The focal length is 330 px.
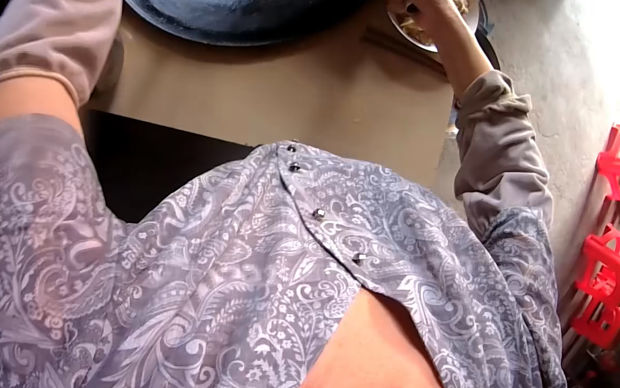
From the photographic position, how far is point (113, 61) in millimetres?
423

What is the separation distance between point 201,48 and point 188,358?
484 mm

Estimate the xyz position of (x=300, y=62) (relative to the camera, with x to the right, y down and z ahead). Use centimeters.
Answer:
(-1.0, -20.7, 48.7)

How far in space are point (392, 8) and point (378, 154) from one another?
23.9 cm

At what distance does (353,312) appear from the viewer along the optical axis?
18.7 cm

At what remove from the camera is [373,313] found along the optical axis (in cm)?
19.0

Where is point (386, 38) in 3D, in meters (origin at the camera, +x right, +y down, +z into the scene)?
(0.138, -0.252, 0.491)

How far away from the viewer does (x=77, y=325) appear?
10.9 centimetres

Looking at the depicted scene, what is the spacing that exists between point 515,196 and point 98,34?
0.420 m

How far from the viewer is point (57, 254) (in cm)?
12.2

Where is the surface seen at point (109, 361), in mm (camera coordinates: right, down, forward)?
(-83, 78, 110)

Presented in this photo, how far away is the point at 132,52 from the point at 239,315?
1.703ft

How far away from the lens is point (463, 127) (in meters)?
0.354

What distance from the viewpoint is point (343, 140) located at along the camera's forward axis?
523 mm

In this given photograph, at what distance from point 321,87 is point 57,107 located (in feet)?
1.301

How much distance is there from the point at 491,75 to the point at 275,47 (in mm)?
333

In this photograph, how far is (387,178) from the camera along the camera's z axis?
0.307 metres

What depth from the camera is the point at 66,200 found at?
0.458 feet
